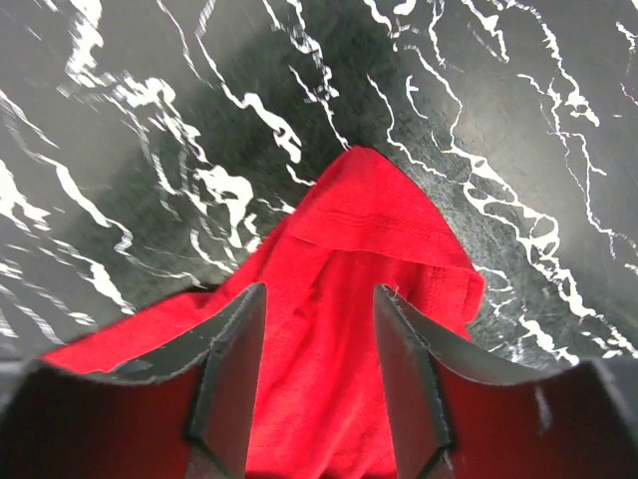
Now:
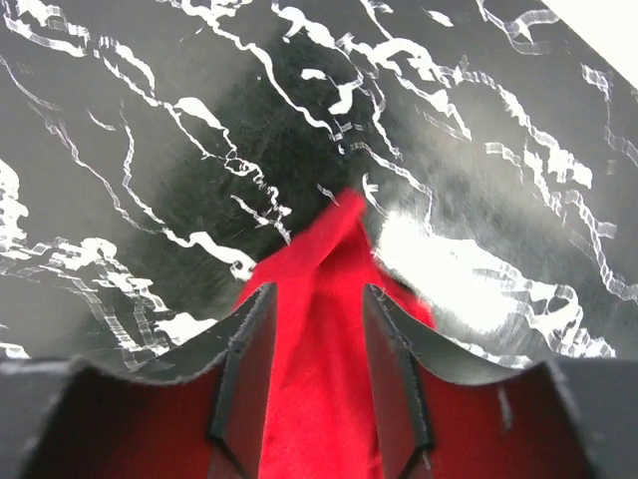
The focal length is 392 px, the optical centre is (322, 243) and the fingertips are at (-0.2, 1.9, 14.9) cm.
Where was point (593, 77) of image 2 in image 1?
[624, 35]
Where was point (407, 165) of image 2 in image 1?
[447, 74]
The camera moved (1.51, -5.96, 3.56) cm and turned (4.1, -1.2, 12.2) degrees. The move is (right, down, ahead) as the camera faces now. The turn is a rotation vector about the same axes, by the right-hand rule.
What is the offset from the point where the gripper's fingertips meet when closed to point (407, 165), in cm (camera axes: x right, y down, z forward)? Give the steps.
Same point in image 1: (447, 74)
Lens distortion: small
Corrected for the turn = (447, 74) rotated by (-4.1, 1.2, -12.2) degrees = (417, 83)
Shift in y = 83 - 165 = -82 px
Pixels from centre = 83 - 243 = -160 px
Depth = (focal length · move down - pixels from centre · move ahead) / shift = (392 · (-5.96) - (-160) · 3.56) / (-82) = (-2336.32 - (-569.6)) / (-82) = -1766.72 / (-82) = 21.5 cm
Right of the camera = (x - centre x) · depth / focal length = (407 - 322) · 21.5 / 392 = 4.7 cm
Down from the camera = (y - centre y) · depth / focal length = (165 - 243) · 21.5 / 392 = -4.3 cm
From the fingertips = (right, down, depth) - fingertips = (4.7, -4.3, 21.5) - (-0.2, 1.9, 14.9) = (4.9, -6.2, 6.6) cm
Between the fingers? no
